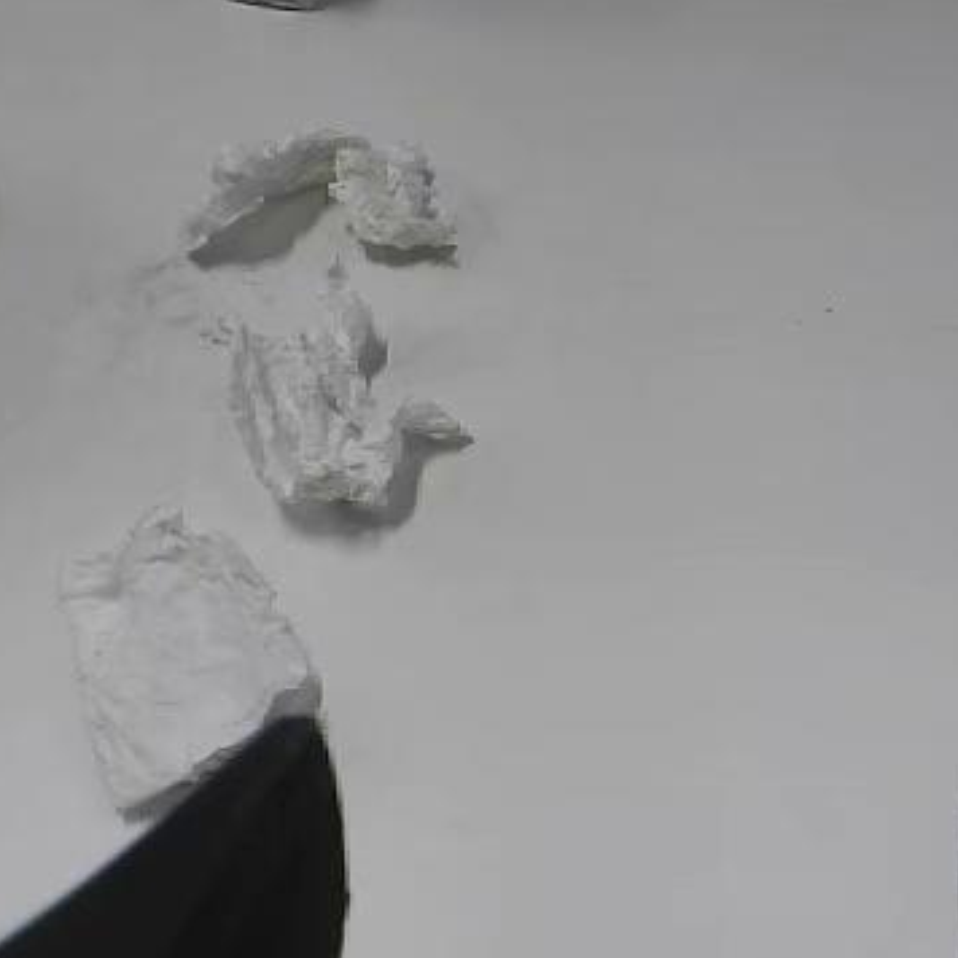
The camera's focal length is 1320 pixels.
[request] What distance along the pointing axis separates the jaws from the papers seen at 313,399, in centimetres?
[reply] About 29.0 centimetres.
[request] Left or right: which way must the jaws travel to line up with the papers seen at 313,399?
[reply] I'm going with left.
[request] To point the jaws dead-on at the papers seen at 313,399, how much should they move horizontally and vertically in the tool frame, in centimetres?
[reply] Go 10.2 centimetres to the left and 5.4 centimetres down.
